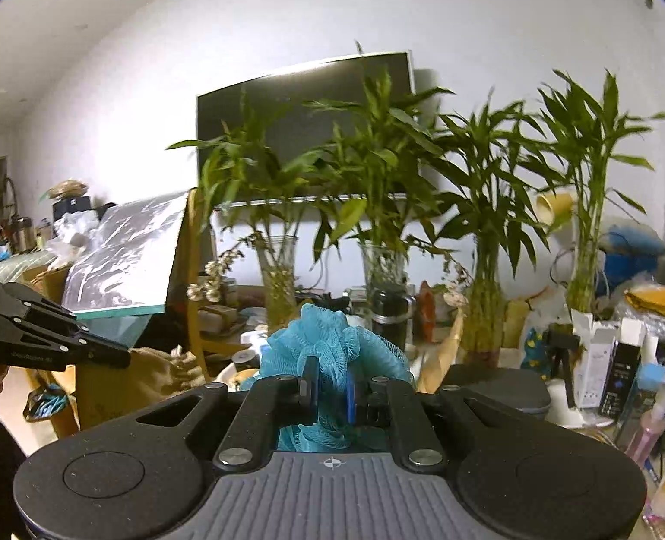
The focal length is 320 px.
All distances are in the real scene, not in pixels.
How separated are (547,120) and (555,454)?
0.758 metres

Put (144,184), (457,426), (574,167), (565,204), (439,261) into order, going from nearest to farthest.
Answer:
(457,426)
(574,167)
(565,204)
(439,261)
(144,184)

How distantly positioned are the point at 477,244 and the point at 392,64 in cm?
77.3

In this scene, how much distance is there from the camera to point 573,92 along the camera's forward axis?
0.445 meters

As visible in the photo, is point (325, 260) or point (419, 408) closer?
point (419, 408)

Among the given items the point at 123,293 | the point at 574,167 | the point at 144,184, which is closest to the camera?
the point at 574,167

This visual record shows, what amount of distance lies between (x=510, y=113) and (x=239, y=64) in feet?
4.021

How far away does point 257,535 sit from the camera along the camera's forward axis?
3.4 centimetres

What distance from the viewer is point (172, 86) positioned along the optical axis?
4.356 feet

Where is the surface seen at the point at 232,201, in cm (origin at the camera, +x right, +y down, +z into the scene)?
(-20.7, -14.3, 64.1)

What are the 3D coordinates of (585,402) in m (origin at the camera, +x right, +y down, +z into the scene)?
(0.485, 0.245, 0.437)

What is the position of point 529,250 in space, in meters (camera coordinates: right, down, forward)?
(0.411, -0.046, 0.587)

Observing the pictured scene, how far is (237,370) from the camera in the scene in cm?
69.5

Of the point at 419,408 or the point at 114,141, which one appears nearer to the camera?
the point at 419,408

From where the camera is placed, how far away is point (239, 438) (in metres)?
0.059

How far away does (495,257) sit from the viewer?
61.5 cm

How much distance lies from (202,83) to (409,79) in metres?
0.961

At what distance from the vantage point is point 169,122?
136.5cm

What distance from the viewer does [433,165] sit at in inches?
25.14

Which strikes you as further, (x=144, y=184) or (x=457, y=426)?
(x=144, y=184)

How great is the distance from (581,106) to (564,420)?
620 mm

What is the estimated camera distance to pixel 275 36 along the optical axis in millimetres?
1134

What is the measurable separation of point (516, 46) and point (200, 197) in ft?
4.211
